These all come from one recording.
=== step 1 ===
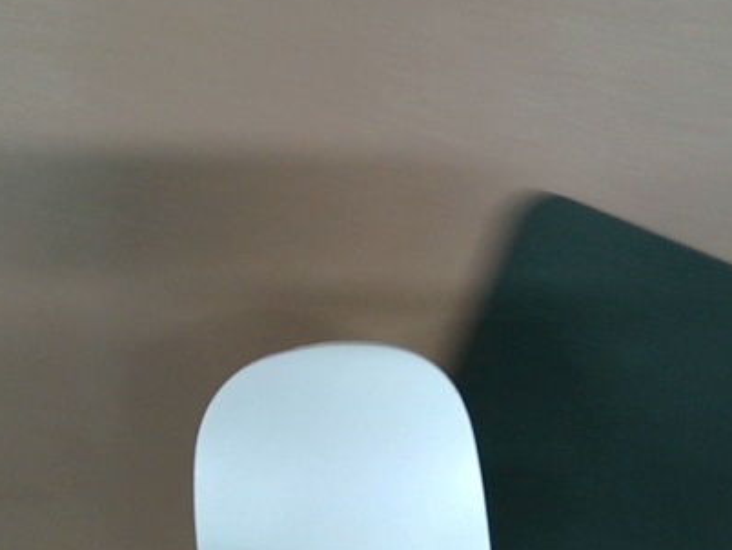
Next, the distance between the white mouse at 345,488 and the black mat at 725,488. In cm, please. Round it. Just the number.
12
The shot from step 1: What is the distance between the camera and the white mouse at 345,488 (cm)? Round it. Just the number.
14
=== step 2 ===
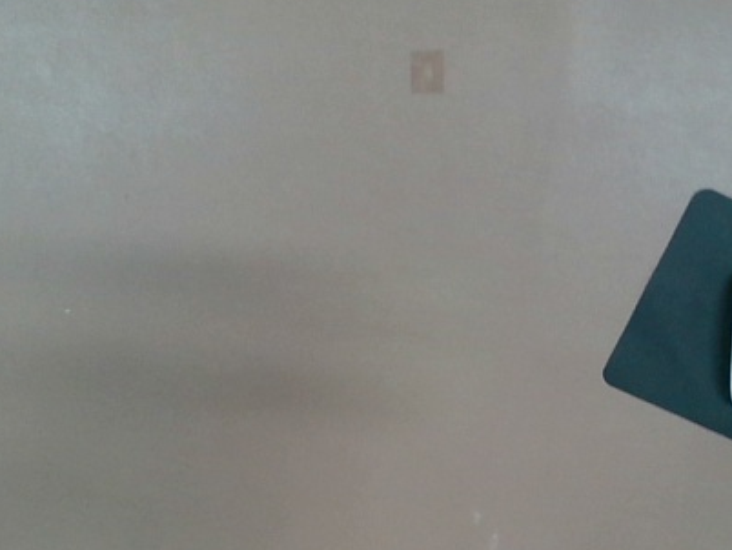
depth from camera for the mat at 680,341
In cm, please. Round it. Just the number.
52
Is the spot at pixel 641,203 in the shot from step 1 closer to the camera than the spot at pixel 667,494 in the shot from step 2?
Yes
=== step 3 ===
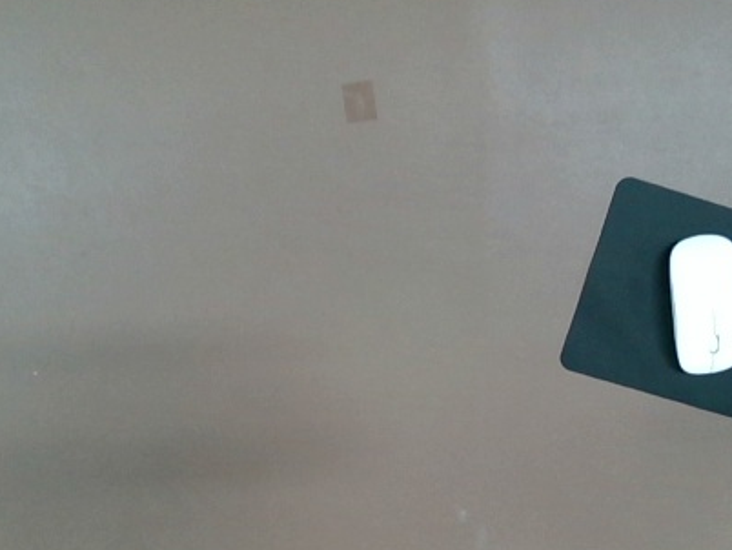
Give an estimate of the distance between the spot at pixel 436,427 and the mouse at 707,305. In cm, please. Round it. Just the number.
24
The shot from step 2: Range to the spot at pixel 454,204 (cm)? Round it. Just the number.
53
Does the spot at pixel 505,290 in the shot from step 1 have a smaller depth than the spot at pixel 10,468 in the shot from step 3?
Yes
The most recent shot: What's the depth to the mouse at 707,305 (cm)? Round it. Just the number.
54
